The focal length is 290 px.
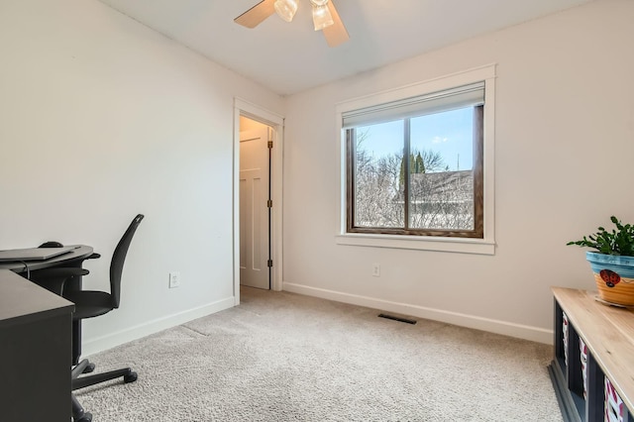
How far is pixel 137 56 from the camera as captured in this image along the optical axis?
2.18 meters

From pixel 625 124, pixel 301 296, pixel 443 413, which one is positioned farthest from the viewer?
pixel 301 296

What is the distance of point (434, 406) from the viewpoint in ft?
4.64

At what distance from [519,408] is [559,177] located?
60.8 inches

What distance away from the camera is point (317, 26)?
6.17ft

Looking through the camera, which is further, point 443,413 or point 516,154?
point 516,154

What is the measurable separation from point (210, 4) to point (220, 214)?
1683 millimetres

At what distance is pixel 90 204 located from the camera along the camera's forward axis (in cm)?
194

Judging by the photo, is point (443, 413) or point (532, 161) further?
point (532, 161)

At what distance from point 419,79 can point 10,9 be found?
282cm

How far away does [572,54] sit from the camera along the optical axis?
2.03 m

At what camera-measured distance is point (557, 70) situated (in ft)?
6.80

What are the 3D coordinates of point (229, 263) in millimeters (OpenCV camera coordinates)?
(-876, 520, 2914)

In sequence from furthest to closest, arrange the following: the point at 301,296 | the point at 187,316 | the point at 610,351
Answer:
1. the point at 301,296
2. the point at 187,316
3. the point at 610,351

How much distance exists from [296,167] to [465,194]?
5.93 feet

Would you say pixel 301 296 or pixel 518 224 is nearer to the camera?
pixel 518 224

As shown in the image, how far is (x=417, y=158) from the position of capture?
2795 mm

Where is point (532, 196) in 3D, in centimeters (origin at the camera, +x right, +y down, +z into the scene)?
(159, -11, 215)

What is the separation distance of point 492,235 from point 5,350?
104 inches

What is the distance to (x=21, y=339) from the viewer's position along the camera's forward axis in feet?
1.79

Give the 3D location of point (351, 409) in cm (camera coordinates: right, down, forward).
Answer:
(16, 95, 139)

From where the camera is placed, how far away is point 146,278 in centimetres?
224

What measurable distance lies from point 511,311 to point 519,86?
171cm
